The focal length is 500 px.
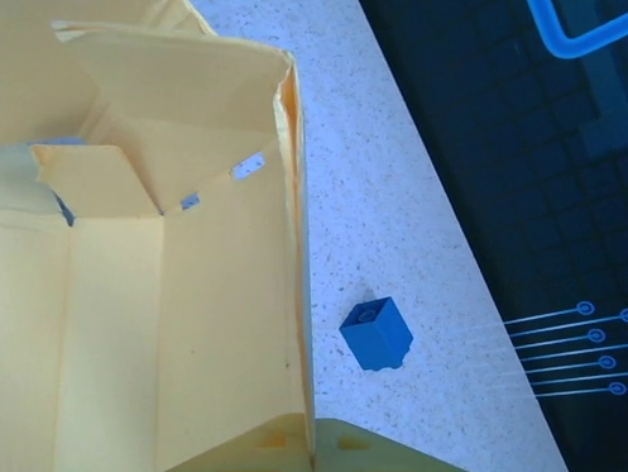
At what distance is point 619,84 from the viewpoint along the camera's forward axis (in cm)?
46.8

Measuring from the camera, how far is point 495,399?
518 millimetres

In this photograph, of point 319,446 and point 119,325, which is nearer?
point 319,446

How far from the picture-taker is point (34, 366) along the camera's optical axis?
167 mm

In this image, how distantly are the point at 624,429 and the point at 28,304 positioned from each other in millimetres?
669

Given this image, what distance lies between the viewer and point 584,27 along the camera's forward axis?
1.527 feet

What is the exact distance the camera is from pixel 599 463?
2.039 feet

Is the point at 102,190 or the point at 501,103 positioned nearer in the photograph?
the point at 102,190

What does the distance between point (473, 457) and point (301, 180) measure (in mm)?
444

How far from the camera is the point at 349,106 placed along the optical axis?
451 millimetres

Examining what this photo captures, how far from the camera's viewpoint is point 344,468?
6.9cm

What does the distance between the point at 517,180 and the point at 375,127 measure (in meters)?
0.181

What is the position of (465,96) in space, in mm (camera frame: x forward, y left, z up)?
(539, -163, 149)

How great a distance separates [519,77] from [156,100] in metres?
0.479

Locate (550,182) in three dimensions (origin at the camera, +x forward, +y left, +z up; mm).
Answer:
(529, -251, 56)

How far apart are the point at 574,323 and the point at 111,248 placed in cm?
54.8

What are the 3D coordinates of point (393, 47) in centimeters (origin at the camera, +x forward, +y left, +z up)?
(55.6, -8.8, 20.8)

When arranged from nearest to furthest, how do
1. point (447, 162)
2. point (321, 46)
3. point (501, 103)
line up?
point (321, 46) < point (501, 103) < point (447, 162)

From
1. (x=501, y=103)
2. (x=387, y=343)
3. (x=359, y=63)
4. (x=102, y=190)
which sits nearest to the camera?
(x=102, y=190)

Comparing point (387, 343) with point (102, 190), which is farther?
point (387, 343)

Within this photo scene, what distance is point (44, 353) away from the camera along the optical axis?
6.70 inches

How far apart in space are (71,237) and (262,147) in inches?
4.05

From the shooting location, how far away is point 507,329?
616 mm
